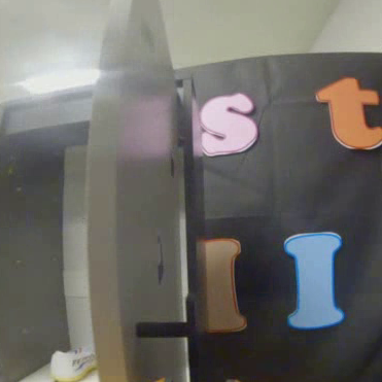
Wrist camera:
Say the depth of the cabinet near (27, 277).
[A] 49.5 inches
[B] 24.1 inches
B
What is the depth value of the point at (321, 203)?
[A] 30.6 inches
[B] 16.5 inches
A
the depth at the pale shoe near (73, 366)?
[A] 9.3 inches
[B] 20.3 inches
B
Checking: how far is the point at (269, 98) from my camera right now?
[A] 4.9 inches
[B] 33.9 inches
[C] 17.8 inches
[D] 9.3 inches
B
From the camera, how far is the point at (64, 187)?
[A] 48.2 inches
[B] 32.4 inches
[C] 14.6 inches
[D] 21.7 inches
B
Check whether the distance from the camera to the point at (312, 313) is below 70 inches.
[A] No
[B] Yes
B
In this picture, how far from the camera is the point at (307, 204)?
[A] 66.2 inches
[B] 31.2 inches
B
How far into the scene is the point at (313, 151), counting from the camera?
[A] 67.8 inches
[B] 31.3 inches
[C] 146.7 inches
B
